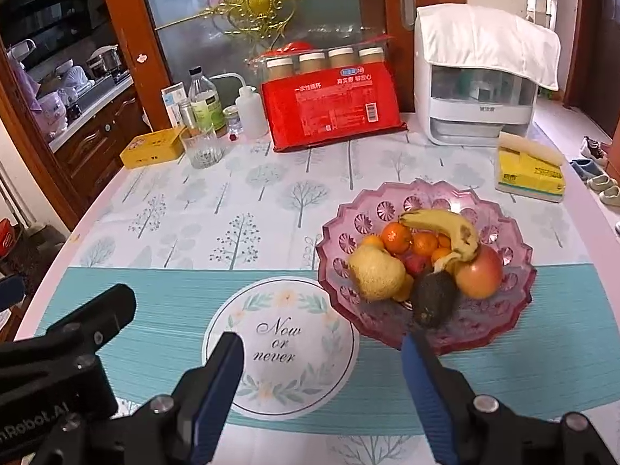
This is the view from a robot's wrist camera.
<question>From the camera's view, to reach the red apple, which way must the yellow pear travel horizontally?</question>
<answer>right</answer>
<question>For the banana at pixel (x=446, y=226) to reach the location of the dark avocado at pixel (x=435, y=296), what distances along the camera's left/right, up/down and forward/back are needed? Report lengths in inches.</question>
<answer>left: 0.9, down: 3.2 and back: 1.0</answer>
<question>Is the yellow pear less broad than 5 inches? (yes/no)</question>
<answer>yes</answer>
